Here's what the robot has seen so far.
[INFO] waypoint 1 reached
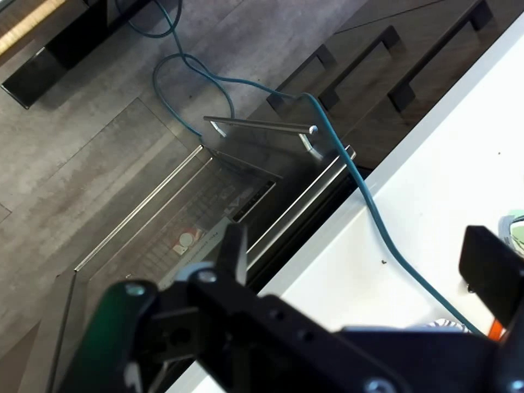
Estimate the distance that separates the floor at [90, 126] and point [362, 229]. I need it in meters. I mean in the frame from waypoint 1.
0.900 m
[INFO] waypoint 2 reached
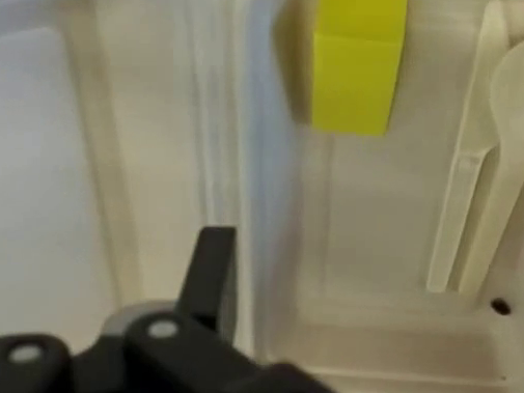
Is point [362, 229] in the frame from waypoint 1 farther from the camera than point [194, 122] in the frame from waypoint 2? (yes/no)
Yes
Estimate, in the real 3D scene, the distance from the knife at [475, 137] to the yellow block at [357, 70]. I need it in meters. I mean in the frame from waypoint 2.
0.059 m
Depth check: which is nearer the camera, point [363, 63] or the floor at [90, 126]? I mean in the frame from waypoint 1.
Point [363, 63]
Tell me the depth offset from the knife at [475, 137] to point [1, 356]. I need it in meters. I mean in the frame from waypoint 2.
-0.185 m
